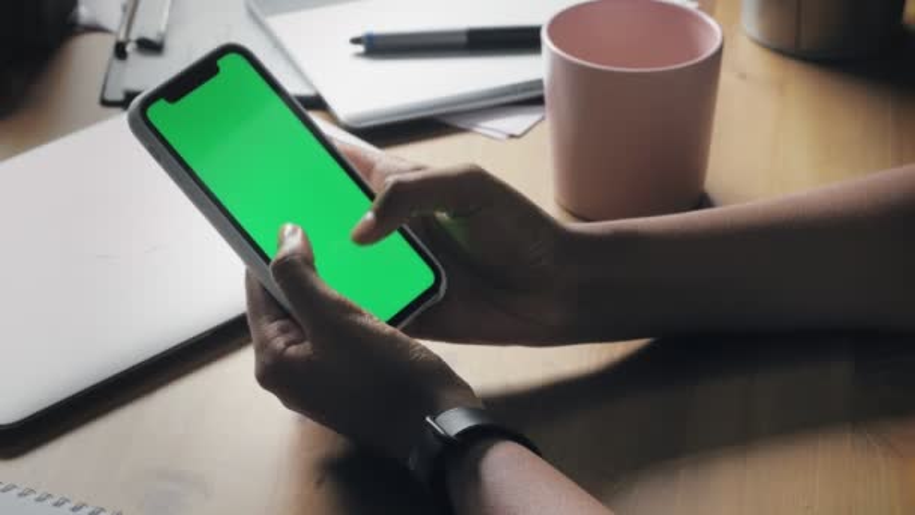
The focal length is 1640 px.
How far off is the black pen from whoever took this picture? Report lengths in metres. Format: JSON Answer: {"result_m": 0.899}
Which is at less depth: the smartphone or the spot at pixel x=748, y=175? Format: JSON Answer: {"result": "smartphone"}
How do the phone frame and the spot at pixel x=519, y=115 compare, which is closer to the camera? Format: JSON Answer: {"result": "phone frame"}
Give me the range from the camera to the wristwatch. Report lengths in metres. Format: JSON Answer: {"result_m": 0.638}
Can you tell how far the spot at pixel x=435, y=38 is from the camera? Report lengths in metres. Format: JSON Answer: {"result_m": 0.900}
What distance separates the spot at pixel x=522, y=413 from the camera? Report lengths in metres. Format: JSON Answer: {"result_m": 0.684}
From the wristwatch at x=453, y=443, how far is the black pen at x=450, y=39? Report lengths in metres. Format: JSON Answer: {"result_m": 0.323}
